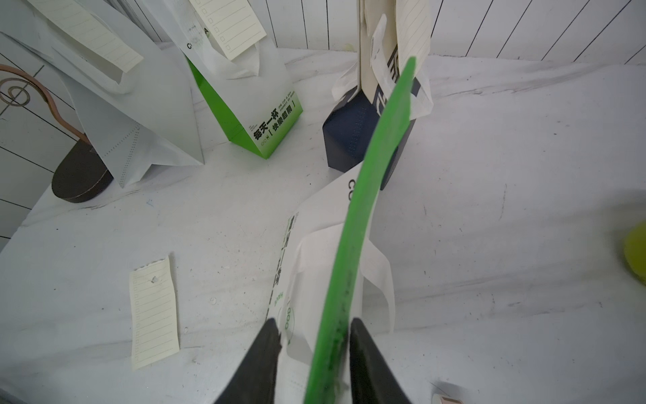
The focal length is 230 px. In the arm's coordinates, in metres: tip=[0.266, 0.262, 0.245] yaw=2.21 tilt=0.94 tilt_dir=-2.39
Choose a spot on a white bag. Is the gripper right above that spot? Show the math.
White bag: at (139, 115)
Where the gripper would land: (340, 327)
Offset right in the picture: about -0.266 m
Offset up in the picture: about 0.245 m
Picture right, in the arm's axes = (cos(yaw), sin(yaw)) = (cos(2.21), sin(2.21)) = (-0.597, 0.803)
Picture up, in the arm's axes = (-sin(yaw), cos(yaw)) = (-0.803, -0.597)
Move = offset right * picture right + offset up * picture up = -0.266 * (-0.597, 0.803) + 0.245 * (-0.803, -0.597) = (-0.038, -0.360) m
Target = tip + move = (0.266, 0.262) + (-0.038, -0.360) = (0.228, -0.098) m
Length of the move = sqrt((-0.038)^2 + (-0.360)^2) = 0.362 m
Lined up (within 0.02 m)? 0.362 >= 0.02, so no
